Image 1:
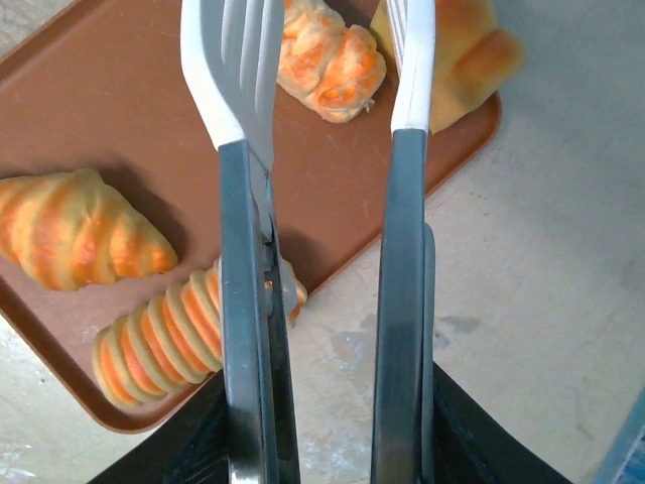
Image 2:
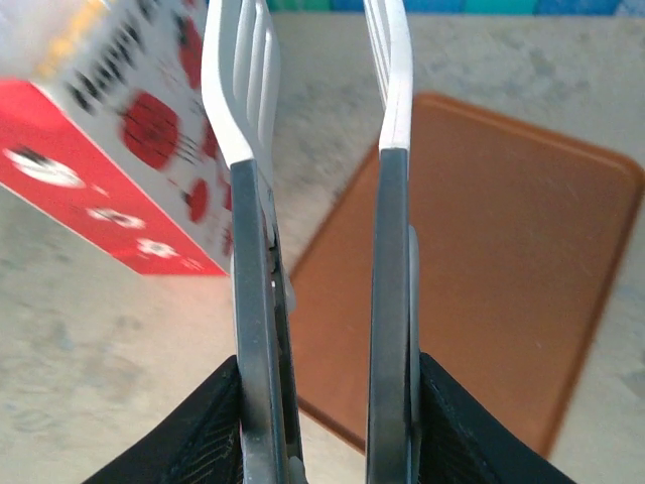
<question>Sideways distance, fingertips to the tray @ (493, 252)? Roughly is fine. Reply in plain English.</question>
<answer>Probably 164 mm to the right.</answer>
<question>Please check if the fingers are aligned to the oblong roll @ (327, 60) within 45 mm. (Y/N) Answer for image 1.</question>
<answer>N</answer>
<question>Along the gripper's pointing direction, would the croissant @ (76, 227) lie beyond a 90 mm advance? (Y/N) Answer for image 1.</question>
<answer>Y</answer>
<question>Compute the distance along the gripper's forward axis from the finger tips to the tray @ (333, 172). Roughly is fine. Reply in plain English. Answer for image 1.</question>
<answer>218 mm along the approach axis.</answer>
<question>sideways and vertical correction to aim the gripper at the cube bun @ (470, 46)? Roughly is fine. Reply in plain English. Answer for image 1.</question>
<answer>You'd go 83 mm to the right and 67 mm up.</answer>
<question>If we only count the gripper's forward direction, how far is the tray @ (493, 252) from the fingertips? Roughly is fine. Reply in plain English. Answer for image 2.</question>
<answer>Something like 271 mm.</answer>
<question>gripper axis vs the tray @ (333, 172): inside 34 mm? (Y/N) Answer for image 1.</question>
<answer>Y</answer>
